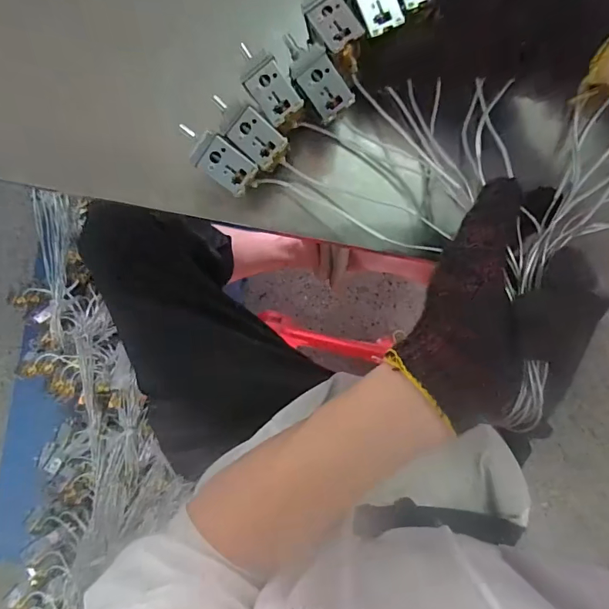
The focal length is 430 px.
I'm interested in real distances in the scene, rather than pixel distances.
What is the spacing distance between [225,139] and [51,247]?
0.635m

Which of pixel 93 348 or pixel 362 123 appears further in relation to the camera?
pixel 93 348

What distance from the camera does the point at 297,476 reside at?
0.274 meters

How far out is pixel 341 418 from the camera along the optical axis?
268 millimetres

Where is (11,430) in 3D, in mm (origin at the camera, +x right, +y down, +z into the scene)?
(-721, 311, 1055)

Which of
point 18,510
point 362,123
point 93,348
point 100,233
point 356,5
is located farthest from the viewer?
point 18,510

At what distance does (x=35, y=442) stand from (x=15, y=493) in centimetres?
14.1

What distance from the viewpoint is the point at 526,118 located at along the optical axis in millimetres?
311

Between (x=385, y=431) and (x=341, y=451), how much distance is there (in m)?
0.031

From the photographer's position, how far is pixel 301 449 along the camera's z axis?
0.274 m

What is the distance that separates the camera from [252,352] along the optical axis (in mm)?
532

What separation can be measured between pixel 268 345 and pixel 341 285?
23.23 inches

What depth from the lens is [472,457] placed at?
446mm

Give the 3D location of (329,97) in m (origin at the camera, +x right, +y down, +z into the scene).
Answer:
(0.015, -0.124, 0.257)

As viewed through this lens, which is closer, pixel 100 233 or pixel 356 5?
pixel 356 5

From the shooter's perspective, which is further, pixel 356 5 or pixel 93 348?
pixel 93 348

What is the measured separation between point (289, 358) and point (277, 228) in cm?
25.5

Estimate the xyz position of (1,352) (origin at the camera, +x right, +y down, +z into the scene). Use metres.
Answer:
(-0.812, 0.129, 1.149)

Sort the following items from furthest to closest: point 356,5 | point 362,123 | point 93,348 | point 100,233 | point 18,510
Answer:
1. point 18,510
2. point 93,348
3. point 100,233
4. point 362,123
5. point 356,5

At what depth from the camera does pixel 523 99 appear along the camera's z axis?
0.307m

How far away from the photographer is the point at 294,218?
1.042ft

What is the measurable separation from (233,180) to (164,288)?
0.290 metres

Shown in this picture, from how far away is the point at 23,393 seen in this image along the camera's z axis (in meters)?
1.049
